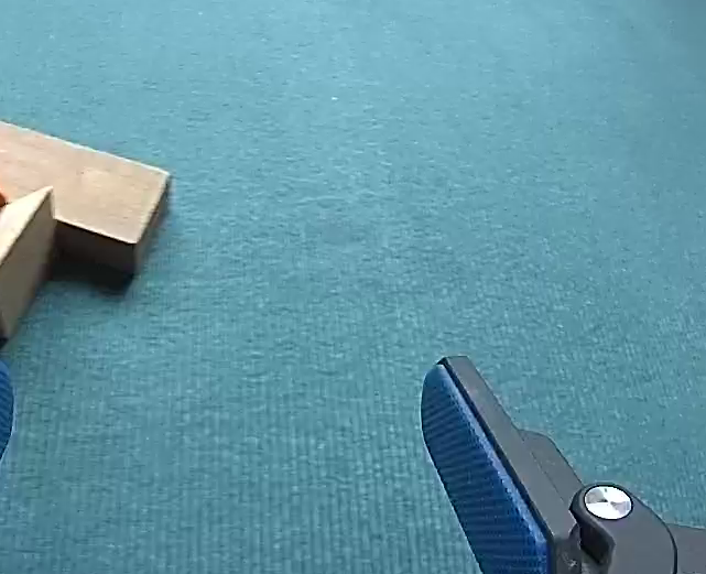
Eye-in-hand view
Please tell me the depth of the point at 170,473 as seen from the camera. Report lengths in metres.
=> 0.147 metres
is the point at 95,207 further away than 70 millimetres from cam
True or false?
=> True
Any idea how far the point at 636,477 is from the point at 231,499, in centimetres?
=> 11.2 centimetres
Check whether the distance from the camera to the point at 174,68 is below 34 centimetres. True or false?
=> True
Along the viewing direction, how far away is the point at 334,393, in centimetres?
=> 17.0 centimetres
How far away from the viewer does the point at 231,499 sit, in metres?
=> 0.148 metres
